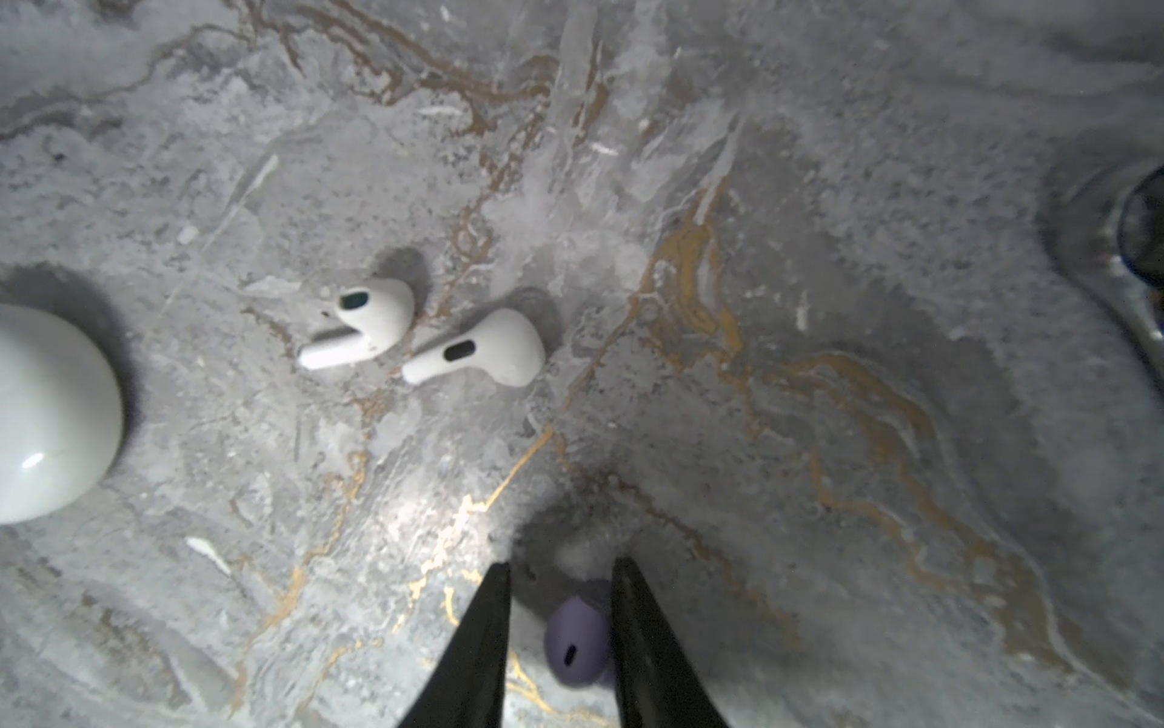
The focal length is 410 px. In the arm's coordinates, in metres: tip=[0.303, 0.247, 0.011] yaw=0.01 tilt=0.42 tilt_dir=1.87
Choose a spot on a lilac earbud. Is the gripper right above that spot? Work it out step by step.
Lilac earbud: at (579, 625)
Spot straight below the gripper: (559, 573)
Offset right in the image ≈ 0.005 m
Offset up in the image ≈ -0.005 m
Image right, in the arm's axes = (cos(yaw), sin(yaw)) = (cos(0.01), sin(0.01)) = (1.000, 0.010)
Image up, in the arm's axes = (-sin(yaw), cos(yaw)) = (-0.010, 1.000)
Move = offset right × image right + offset up × image up = 0.005 × (1.000, 0.010) + (-0.005) × (-0.010, 1.000) = (0.005, -0.005) m
New position = tip + move = (0.303, 0.247) + (0.005, -0.005) = (0.308, 0.242) m
Distance to move = √(0.005² + (-0.005)²) = 0.007 m
Lined up (within 0.02 m)? 0.007 < 0.02, so yes
